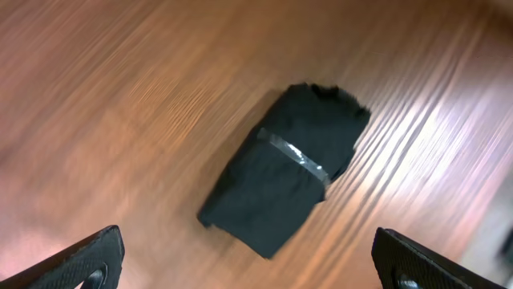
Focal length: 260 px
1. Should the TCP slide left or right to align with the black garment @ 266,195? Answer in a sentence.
With the gripper as reference, the black garment @ 266,195 sits to the right.
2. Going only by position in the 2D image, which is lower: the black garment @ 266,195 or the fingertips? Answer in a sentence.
The fingertips are lower in the 2D image.
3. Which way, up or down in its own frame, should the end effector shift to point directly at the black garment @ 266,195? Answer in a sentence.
In the tool frame, the vertical direction toward the black garment @ 266,195 is down.
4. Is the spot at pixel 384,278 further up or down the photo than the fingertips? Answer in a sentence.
In the photo, the spot at pixel 384,278 appears further down.
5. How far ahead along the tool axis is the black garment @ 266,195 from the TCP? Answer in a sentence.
Counting only the direction the gripper points, the black garment @ 266,195 is ahead of the jaw tips by 16.7 cm.
